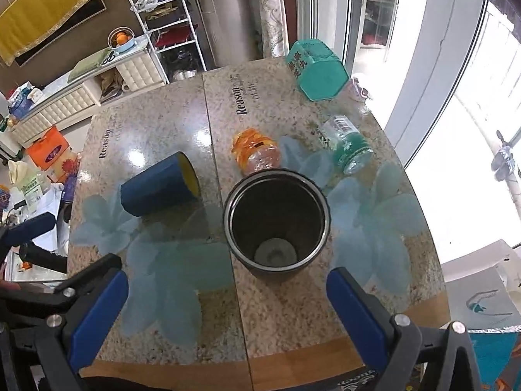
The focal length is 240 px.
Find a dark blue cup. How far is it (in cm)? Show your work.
Location: (167, 184)
Edge pixels: (151, 165), (164, 208)
Span in the image = sqrt((164 - 151)^2 + (208 - 165)^2) = 45 px
Physical span: about 6.3 cm
Distance = focal length * physical span / span in the image = 240 * 6.3 / 45 = 33.6 cm
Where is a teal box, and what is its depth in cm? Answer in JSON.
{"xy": [319, 70], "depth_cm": 35.5}
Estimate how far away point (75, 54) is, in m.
1.469
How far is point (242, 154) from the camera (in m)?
0.335
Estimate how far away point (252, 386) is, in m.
0.233
